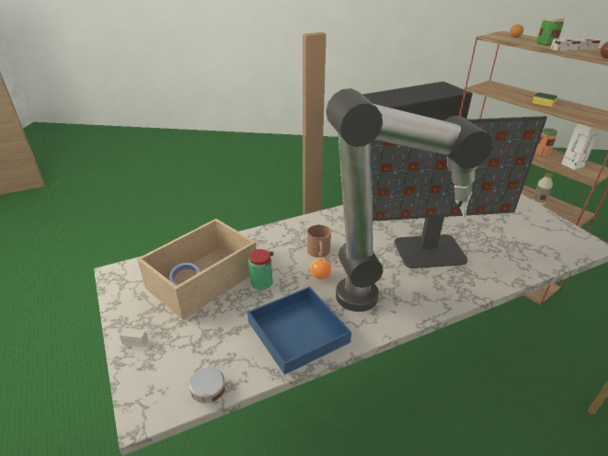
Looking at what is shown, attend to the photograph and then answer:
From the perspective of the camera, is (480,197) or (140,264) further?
(480,197)

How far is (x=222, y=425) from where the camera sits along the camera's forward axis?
1782 mm

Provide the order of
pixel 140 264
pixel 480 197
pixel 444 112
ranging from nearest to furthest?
1. pixel 140 264
2. pixel 480 197
3. pixel 444 112

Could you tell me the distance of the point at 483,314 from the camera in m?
2.310

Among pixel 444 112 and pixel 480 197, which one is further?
pixel 444 112

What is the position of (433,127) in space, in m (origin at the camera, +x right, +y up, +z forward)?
(0.305, 0.236, 1.044)

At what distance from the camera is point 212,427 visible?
1.772 meters

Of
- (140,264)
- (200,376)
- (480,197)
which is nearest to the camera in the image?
(200,376)

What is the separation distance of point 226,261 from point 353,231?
406mm

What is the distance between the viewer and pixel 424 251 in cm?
152.4

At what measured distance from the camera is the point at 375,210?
1.410m

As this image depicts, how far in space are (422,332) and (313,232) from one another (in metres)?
0.511

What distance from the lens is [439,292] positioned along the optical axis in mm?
1365

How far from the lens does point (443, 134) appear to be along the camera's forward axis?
41.49 inches

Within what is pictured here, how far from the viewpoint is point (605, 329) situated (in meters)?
2.227

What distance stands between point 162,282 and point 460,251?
99.2cm

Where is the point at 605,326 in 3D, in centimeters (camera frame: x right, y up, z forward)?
(155.0, -50.9, 224.3)

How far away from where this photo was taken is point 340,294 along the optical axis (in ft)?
4.285

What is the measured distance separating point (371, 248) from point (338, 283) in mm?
196

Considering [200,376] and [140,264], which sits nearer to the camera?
[200,376]

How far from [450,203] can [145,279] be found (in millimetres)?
991

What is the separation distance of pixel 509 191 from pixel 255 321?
90.9cm

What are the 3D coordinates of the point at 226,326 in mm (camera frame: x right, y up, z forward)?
(-222, -284, 1244)
